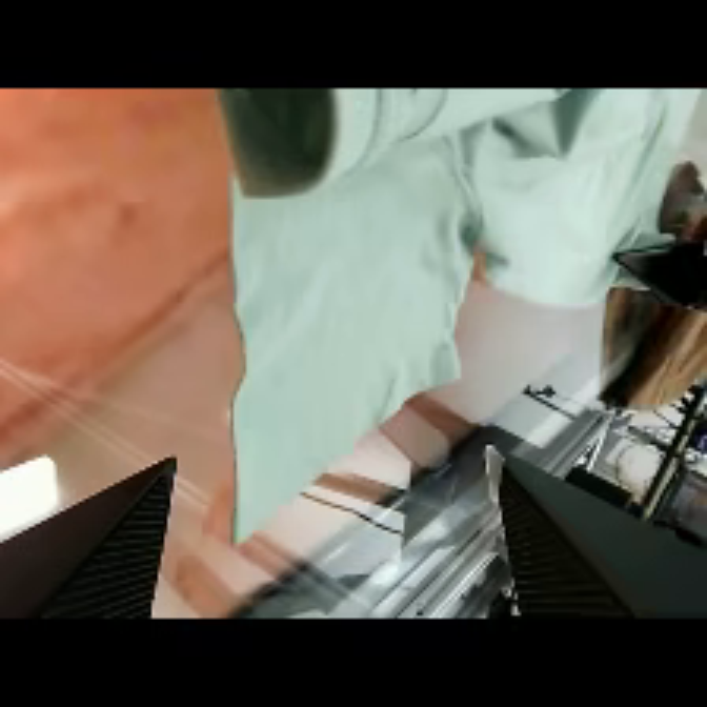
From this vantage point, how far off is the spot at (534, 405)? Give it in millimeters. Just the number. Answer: 734
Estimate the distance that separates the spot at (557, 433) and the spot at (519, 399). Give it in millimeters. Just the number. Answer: 175
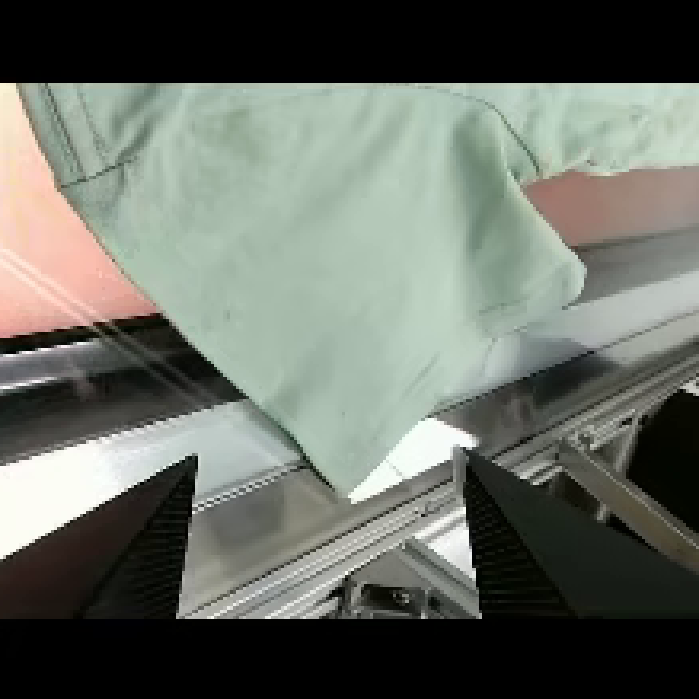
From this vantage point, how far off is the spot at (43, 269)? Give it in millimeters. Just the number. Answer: 224
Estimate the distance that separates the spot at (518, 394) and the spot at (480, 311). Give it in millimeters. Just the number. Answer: 115
